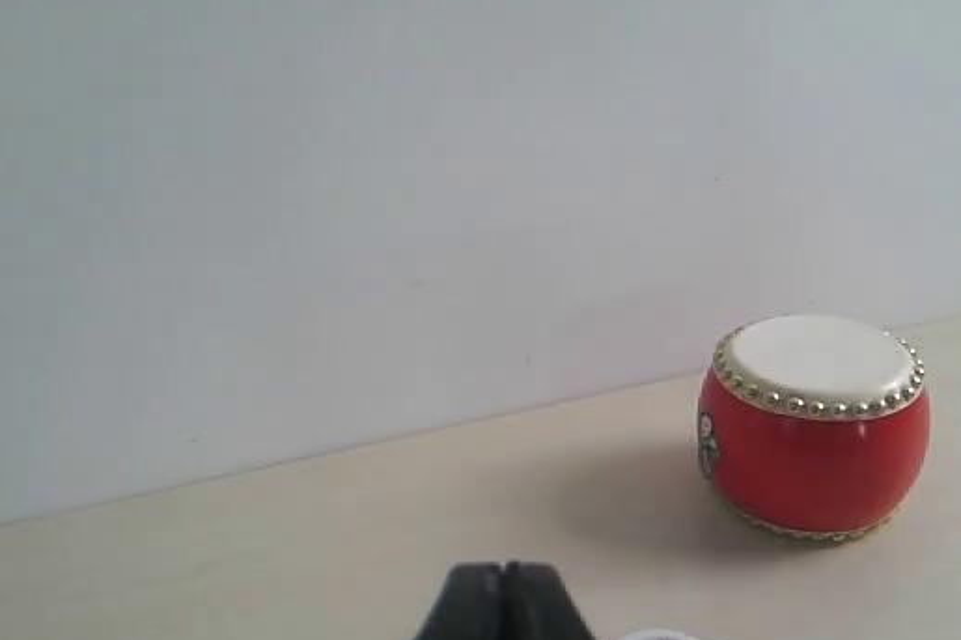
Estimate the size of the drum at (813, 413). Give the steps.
True span ≈ 14.5 cm
Edges: (803, 535), (822, 316)
Span in the image = √((822 − 803)² + (535 − 316)²) = 220 px
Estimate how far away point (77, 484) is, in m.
0.654
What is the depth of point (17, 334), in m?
0.590
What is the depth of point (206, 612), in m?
0.561
